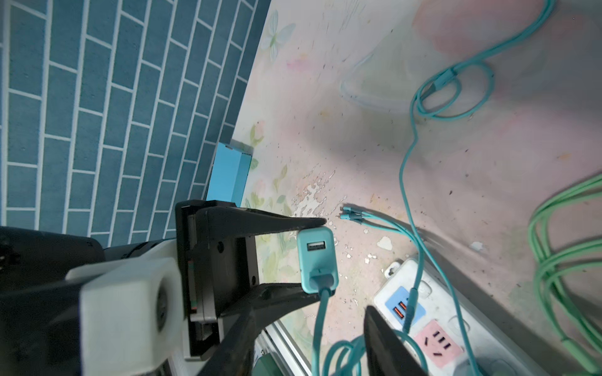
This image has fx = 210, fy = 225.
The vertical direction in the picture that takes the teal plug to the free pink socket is down.
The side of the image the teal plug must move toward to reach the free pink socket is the right.
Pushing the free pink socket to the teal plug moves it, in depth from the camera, closer
